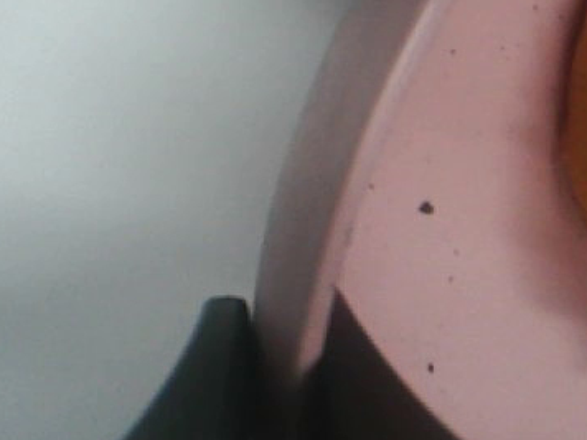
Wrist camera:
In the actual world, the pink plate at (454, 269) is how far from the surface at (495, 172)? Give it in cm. roughly 1.8 centimetres
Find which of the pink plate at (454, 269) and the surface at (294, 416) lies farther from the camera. the pink plate at (454, 269)
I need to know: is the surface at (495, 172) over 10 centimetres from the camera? yep
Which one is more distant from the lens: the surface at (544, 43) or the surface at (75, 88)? the surface at (75, 88)
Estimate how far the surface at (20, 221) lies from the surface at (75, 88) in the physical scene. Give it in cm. roughly 3.5 centimetres
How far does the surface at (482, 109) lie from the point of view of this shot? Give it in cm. roughly 13.2 centimetres
